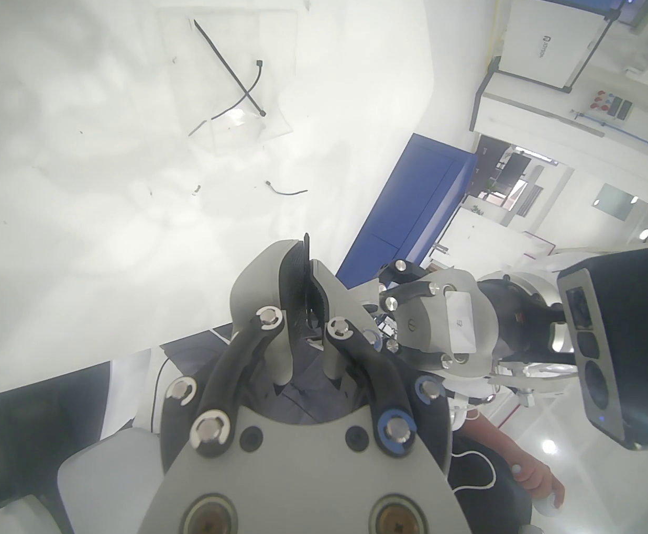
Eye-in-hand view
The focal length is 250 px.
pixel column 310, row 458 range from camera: 0.055 m.
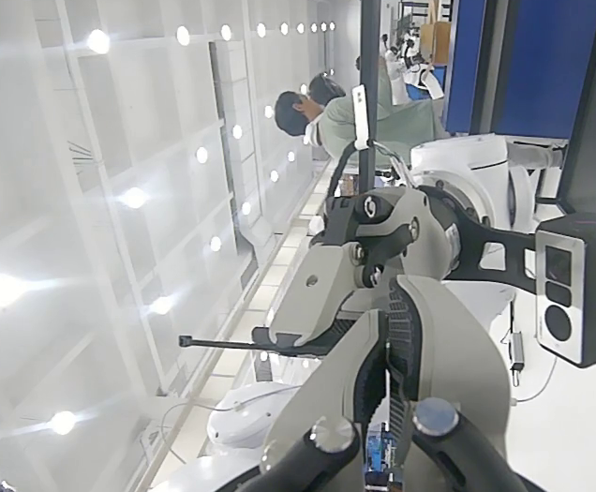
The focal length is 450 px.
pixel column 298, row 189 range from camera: 8.052 m.
